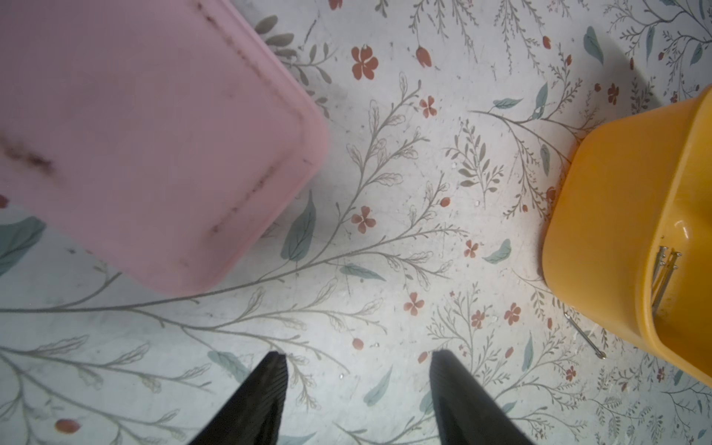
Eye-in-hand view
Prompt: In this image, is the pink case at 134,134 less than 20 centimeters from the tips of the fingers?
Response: Yes

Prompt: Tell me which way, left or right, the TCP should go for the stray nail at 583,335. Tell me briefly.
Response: right

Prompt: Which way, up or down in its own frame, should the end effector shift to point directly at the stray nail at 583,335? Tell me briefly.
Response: It's down in the gripper's frame.

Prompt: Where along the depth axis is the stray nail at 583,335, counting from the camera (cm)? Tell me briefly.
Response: Roughly 23.0 centimeters from the viewpoint.

